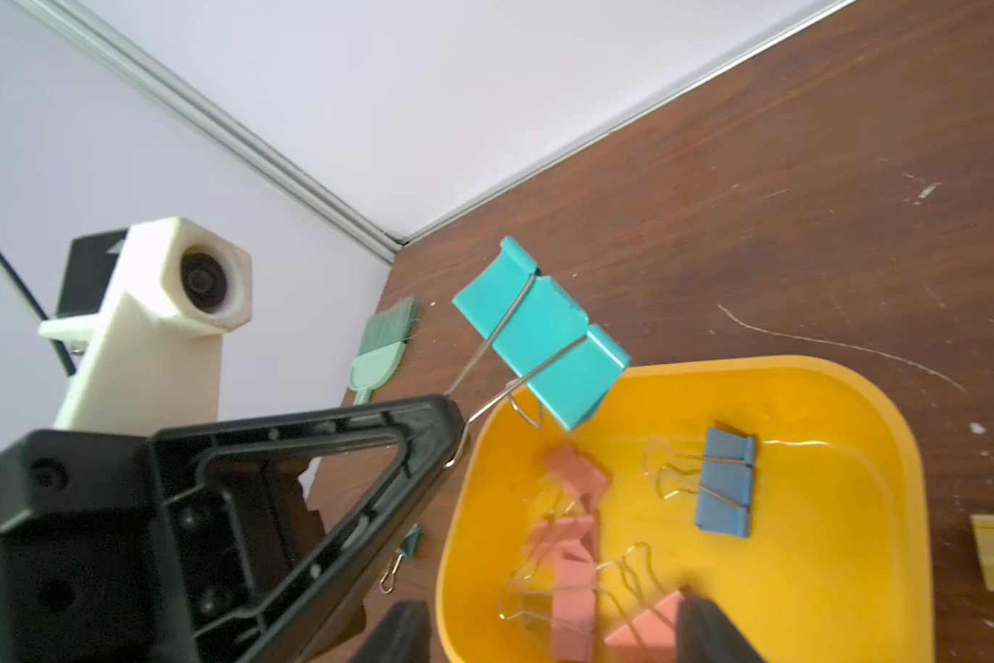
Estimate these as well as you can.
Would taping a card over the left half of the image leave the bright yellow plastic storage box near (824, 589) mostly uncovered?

yes

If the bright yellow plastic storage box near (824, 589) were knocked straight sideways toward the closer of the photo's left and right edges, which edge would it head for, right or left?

right

